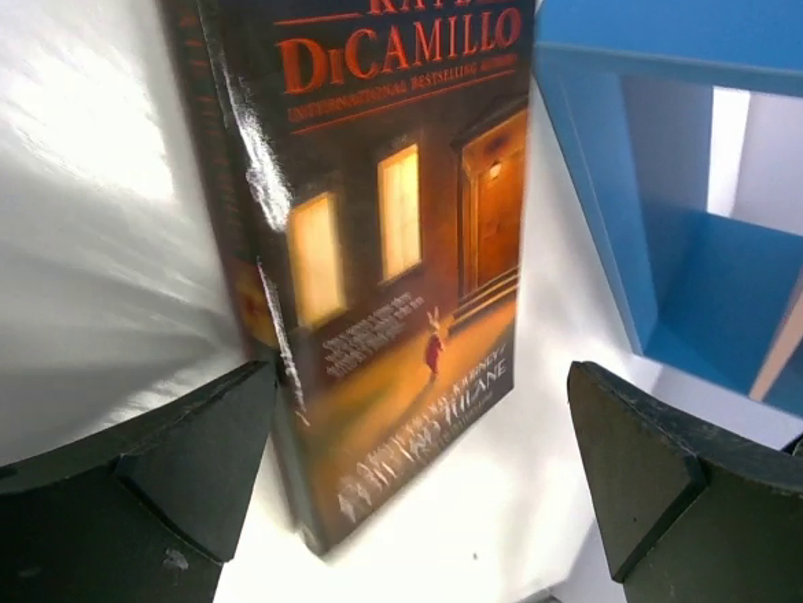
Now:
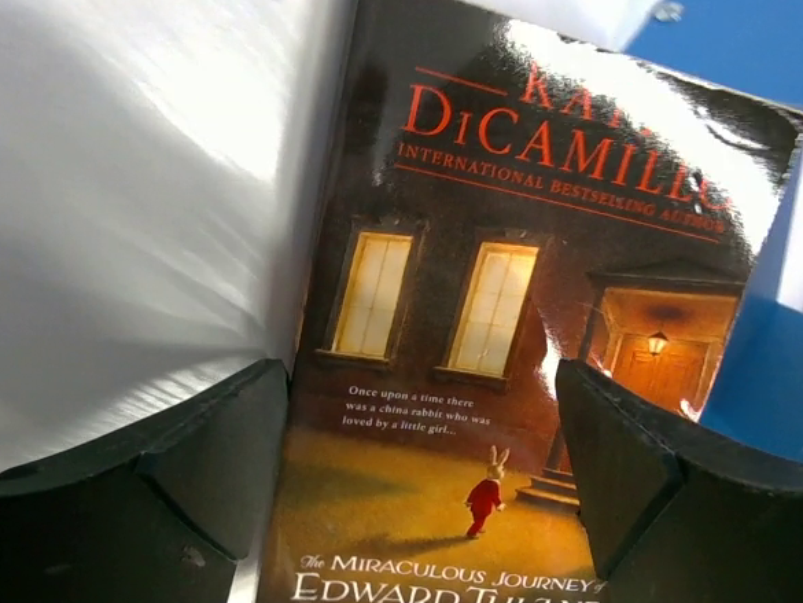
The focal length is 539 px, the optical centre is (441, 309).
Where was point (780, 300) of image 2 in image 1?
[709, 208]
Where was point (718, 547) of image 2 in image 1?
on the gripper
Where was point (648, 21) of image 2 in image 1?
out of view
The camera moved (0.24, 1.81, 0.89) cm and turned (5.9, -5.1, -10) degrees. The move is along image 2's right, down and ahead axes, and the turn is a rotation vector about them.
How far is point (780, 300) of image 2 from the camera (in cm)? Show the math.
In image 1: (709, 208)
Lens distortion: small
Corrected for the turn = (709, 208) rotated by (-5.9, 5.1, 10) degrees = (778, 315)
Parallax in y = 315 - 300 = 15 px
Pixels from centre = 315 - 309 = 6 px
Depth = (focal length * move down - pixels from centre * move ahead) / parallax = (539 * 1.81 - 6 * 0.89) / 15 = (975.59 - 5.34) / 15 = 970.25 / 15 = 64.7 cm
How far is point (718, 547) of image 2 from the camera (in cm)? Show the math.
In image 1: it moves with the camera, so can't triangulate
Depth ~ 6.5 cm
